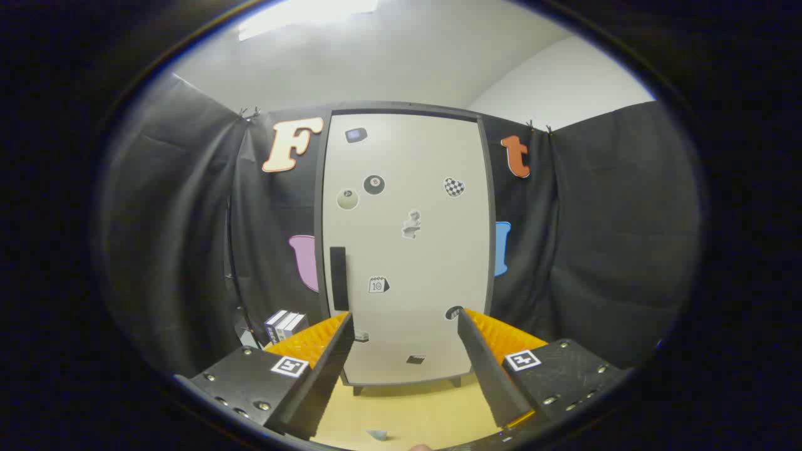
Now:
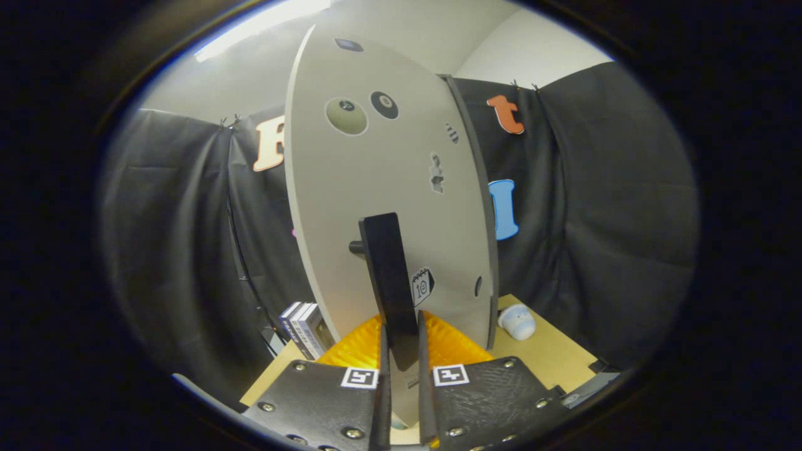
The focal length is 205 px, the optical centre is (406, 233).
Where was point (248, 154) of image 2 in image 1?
[259, 152]
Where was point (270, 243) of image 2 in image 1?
[262, 242]
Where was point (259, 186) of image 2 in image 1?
[264, 187]
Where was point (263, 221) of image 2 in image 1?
[260, 221]
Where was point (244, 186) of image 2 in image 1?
[248, 183]
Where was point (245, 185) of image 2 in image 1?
[250, 183]
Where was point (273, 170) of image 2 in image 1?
[282, 174]
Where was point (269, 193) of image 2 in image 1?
[272, 196]
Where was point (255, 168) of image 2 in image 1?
[264, 168]
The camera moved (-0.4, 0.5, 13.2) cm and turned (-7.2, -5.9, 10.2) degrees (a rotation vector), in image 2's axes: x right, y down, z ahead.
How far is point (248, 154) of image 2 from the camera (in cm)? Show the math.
In image 1: (259, 152)
Lens distortion: too large to triangulate
Depth by eye ≈ 67.8 cm
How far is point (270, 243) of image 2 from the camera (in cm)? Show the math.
In image 1: (262, 242)
Lens distortion: too large to triangulate
Depth by eye ≈ 74.3 cm
